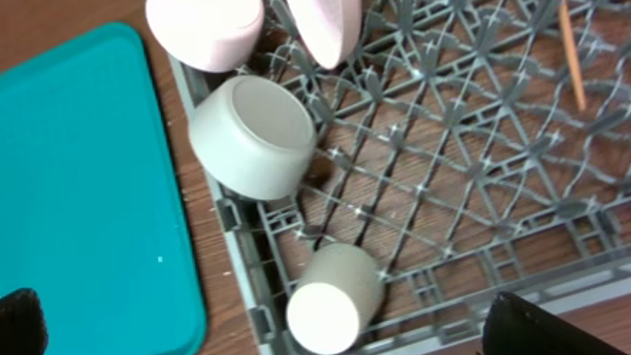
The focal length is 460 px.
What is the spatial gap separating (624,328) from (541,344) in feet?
1.36

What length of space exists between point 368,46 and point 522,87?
0.488ft

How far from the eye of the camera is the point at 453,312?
1.444 ft

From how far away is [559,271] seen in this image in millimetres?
420

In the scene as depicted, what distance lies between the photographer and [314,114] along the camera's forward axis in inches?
19.29

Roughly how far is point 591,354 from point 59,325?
0.59 m

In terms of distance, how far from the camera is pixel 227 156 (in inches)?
14.67

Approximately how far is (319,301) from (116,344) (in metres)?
0.28

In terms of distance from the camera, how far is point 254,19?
17.17 inches

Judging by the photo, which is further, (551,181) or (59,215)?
(59,215)

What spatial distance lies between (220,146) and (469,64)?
0.850 feet

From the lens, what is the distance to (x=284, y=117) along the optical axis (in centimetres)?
40.6

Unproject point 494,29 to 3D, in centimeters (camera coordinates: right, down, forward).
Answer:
(15.3, -12.7, 40.6)

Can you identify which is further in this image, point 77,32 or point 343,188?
point 77,32

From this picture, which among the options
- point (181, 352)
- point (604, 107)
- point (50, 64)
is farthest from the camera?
point (50, 64)

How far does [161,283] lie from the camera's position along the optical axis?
0.51m

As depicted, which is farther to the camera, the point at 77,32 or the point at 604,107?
the point at 77,32

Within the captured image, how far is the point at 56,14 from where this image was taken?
0.58m

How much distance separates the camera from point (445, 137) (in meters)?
0.46

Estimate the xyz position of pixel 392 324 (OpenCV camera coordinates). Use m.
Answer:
(0.070, 0.136, 0.452)

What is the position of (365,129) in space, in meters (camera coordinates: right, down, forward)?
(0.049, -0.049, 0.473)

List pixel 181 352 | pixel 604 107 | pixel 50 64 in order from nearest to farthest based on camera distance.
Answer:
pixel 604 107 → pixel 181 352 → pixel 50 64

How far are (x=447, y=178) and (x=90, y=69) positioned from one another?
1.470ft
